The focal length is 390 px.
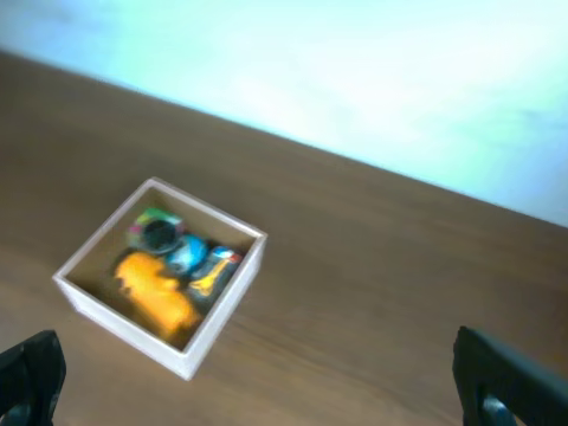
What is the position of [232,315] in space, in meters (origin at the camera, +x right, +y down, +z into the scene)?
(-0.074, 0.146, 0.543)

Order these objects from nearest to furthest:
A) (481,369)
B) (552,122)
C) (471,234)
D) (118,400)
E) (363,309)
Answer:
1. (481,369)
2. (118,400)
3. (363,309)
4. (552,122)
5. (471,234)

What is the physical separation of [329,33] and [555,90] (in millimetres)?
338

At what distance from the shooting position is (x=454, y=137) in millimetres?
689

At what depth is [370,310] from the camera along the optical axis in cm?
58.5

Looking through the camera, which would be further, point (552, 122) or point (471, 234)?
point (471, 234)

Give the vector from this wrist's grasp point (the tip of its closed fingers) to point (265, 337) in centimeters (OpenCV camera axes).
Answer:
(-1.7, 13.9, 43.9)

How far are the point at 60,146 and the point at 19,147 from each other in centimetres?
7.4

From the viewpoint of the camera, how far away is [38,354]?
84 mm

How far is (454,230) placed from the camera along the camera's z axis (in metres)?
0.708

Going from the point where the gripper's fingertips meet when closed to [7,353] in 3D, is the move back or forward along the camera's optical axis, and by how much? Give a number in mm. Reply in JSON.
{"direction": "back", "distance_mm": 18}

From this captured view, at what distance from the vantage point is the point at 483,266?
2.195 feet

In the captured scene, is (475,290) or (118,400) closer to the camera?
(118,400)

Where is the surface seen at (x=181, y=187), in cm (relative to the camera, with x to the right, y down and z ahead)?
(-18.2, -4.5, 66.7)

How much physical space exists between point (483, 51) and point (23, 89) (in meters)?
0.857

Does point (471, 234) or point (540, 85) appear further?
point (471, 234)

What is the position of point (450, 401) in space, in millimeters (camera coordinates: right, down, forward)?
(217, 249, 525)

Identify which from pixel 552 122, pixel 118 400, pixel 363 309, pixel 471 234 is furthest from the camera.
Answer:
pixel 471 234

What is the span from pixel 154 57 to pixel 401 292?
62.5 centimetres

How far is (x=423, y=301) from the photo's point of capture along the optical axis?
0.610 m

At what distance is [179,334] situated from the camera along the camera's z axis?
18.49 inches

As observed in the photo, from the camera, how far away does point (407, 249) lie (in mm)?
665

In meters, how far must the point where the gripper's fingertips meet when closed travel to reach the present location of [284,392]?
0.446

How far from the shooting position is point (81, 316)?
504 millimetres

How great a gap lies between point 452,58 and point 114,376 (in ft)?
2.138

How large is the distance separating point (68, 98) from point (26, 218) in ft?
1.016

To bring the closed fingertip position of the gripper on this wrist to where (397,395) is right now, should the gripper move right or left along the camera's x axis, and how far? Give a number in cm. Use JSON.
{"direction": "right", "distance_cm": 15.6}
